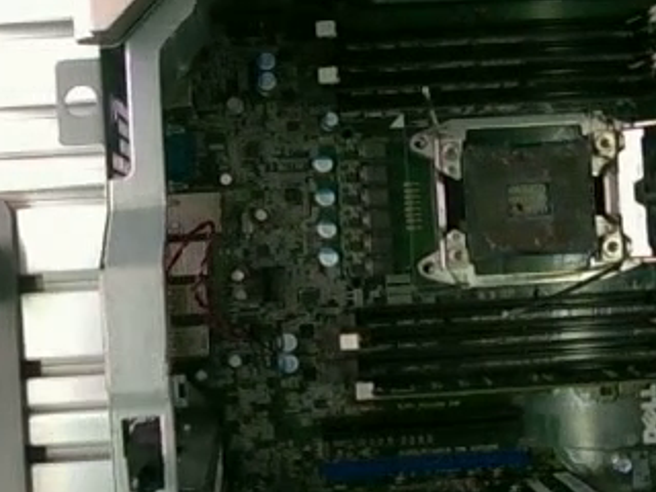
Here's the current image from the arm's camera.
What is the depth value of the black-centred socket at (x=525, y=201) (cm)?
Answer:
37 cm
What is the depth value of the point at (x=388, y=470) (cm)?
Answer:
36 cm
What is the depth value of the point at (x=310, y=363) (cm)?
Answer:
36 cm
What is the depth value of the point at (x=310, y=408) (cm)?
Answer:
36 cm
